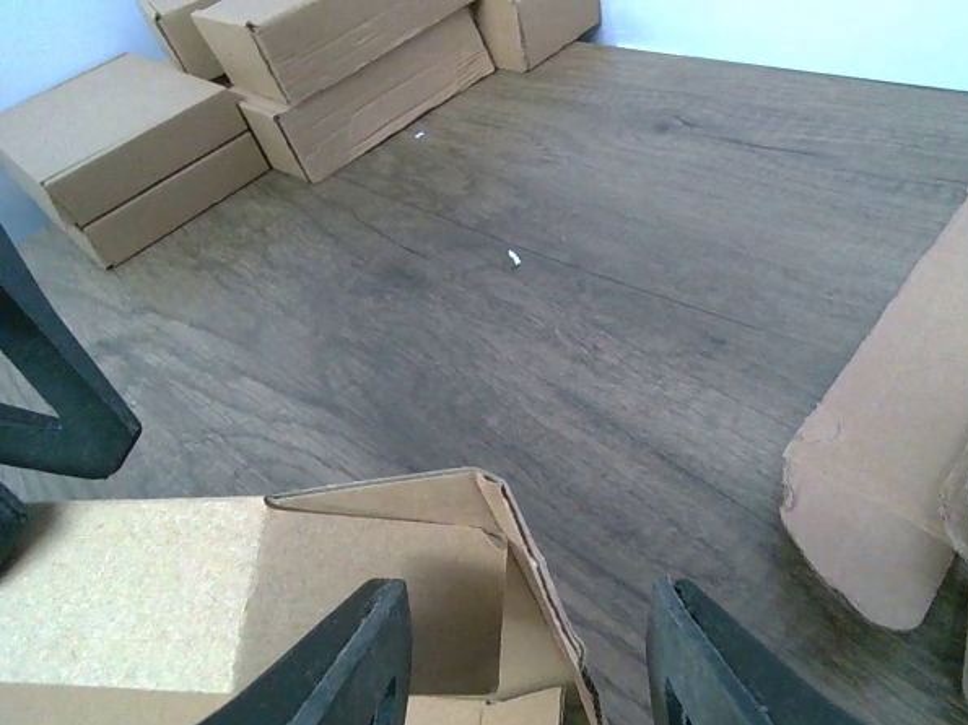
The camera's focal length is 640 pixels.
The paper box at (283, 49): how do the jaws need to move on all three axes to get there?
=> left: 15.5 cm / up: 9.9 cm / forward: 38.0 cm
